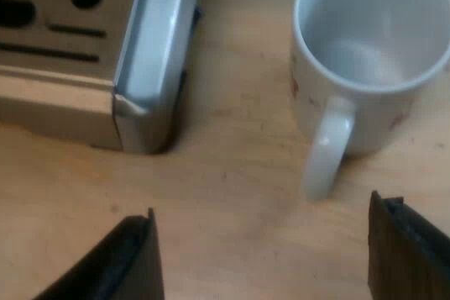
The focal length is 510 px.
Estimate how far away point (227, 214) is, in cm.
32.5
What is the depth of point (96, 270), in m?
0.09
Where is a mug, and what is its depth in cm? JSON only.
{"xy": [376, 22], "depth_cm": 31.9}
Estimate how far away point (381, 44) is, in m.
0.34
